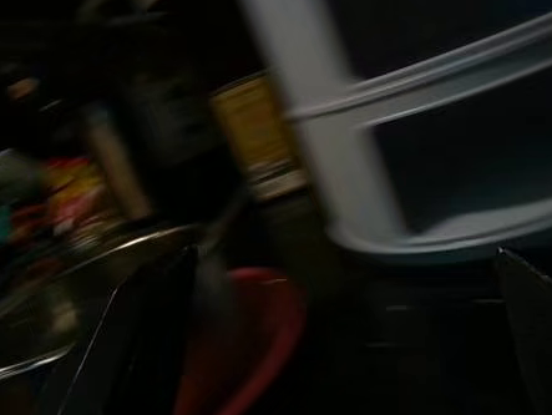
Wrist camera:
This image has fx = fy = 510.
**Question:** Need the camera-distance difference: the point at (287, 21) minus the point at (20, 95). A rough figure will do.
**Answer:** -210 millimeters

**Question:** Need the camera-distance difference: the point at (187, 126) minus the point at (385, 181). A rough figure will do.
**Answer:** 273 millimeters

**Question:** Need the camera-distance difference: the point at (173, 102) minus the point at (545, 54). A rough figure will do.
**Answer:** 322 millimeters

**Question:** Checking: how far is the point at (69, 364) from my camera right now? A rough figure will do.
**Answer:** 73 millimeters

